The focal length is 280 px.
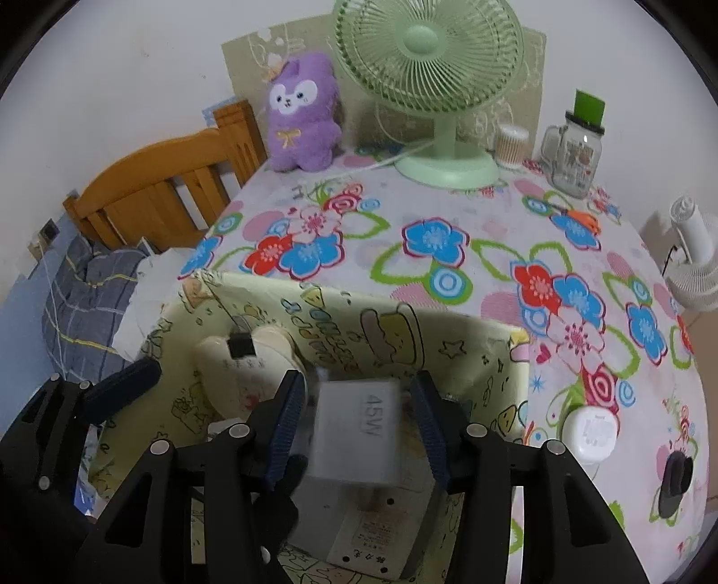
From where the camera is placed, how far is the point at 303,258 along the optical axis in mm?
296

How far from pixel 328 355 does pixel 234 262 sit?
207 mm

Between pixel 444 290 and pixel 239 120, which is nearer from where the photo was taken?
pixel 444 290

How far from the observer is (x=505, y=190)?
34.5 cm

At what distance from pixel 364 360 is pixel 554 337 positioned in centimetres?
17.9

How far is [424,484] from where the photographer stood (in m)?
0.132

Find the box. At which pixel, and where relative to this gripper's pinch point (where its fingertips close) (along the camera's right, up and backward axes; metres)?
(471, 341), offset (0.052, 0.021, 0.010)

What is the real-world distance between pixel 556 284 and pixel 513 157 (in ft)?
0.903

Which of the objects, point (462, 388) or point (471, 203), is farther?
point (471, 203)

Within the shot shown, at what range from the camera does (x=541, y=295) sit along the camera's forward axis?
0.752 feet

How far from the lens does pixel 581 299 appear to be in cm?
21.9

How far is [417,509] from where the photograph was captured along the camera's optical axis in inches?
4.86

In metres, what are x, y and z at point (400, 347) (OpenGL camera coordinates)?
(0.022, -0.020, -0.139)

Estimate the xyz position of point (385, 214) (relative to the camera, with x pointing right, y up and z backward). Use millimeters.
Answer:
(35, 115, -327)

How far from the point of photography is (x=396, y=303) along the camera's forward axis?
125 mm

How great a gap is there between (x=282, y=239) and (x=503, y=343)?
0.279m

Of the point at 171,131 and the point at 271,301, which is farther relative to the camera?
the point at 171,131

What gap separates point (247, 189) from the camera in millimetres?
422
